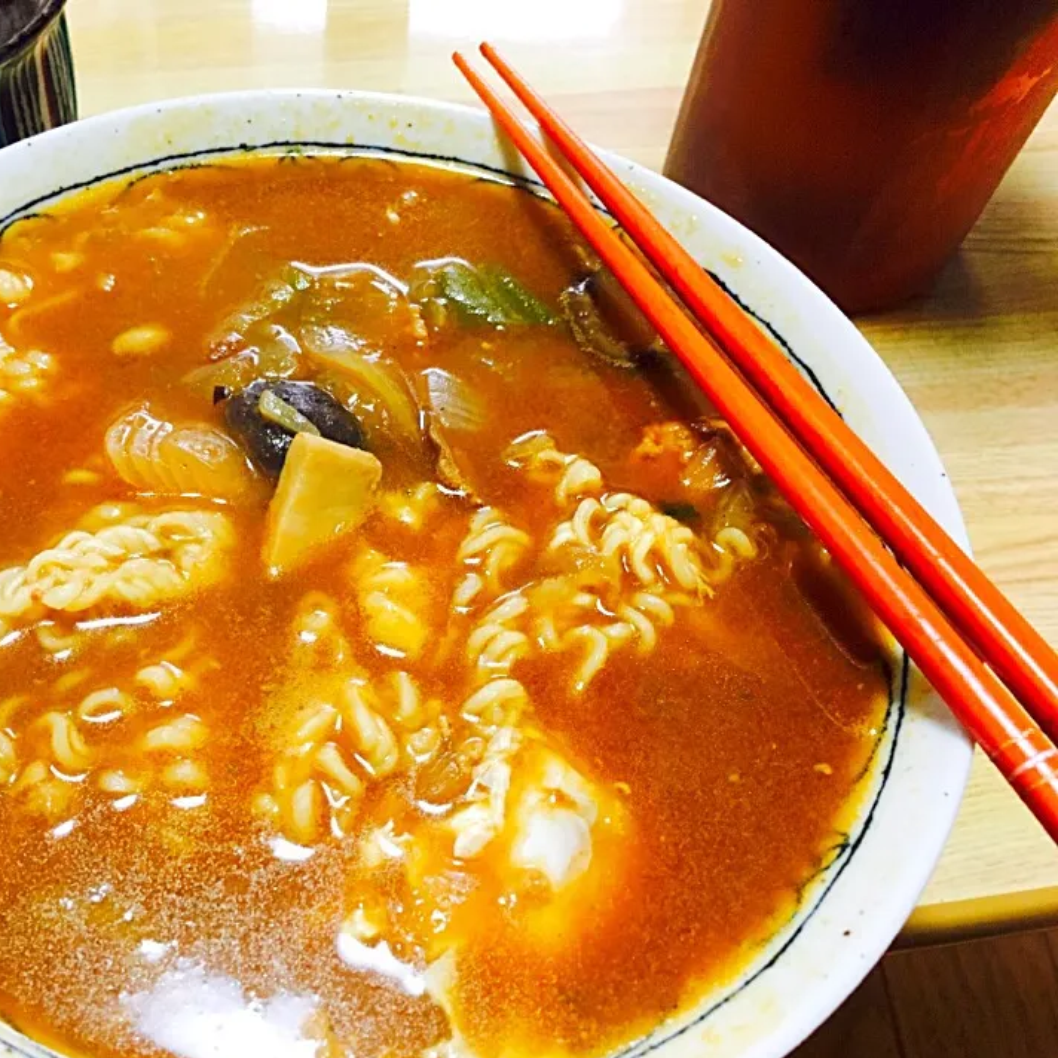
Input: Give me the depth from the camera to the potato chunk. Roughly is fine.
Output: about 28 centimetres
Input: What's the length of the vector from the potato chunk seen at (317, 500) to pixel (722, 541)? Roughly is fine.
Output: about 7 centimetres
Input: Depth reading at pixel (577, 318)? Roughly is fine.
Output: about 31 centimetres
